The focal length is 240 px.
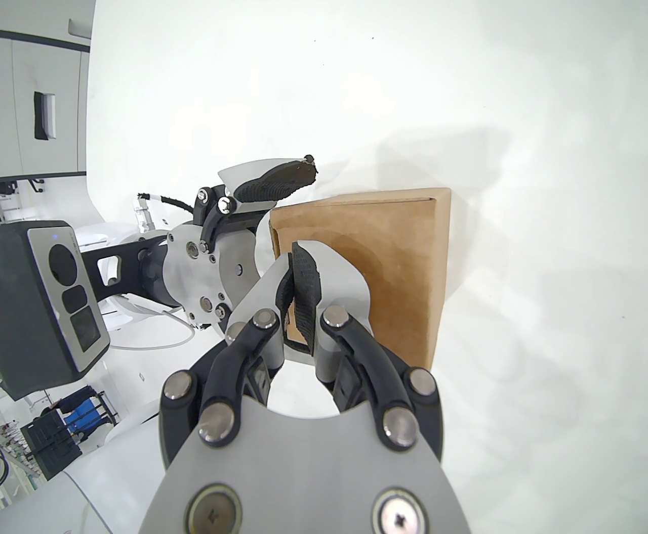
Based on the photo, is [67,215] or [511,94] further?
[67,215]

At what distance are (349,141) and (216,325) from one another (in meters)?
0.163

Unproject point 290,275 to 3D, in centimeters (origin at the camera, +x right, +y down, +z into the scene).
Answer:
(-1.1, 0.9, 10.9)

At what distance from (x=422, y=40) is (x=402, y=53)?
1.3 cm

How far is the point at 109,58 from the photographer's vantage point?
12.32 inches

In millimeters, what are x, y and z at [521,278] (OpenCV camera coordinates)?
(127, 14, 141)

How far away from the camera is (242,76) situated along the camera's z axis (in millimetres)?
209

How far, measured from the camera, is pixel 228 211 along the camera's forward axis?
5.21 inches

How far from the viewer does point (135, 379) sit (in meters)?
2.956

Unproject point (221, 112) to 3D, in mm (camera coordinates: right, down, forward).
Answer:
(-92, -139, 232)

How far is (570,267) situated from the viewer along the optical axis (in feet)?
0.412

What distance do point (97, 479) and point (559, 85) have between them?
0.610 m

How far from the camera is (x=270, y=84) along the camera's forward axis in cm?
19.6

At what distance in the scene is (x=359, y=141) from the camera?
0.172m

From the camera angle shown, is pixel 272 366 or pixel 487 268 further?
pixel 487 268

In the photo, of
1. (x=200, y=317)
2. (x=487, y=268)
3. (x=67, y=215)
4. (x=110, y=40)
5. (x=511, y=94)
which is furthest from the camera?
(x=67, y=215)

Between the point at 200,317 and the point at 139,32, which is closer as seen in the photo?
the point at 200,317

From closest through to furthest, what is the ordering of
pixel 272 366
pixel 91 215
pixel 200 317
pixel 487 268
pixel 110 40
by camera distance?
pixel 272 366
pixel 487 268
pixel 200 317
pixel 110 40
pixel 91 215

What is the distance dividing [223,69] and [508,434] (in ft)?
1.281

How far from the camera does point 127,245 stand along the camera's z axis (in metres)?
0.174

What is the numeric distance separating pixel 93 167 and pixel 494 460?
2.303 ft

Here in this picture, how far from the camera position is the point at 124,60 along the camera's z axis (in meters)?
0.295

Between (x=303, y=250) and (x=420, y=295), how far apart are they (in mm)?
52
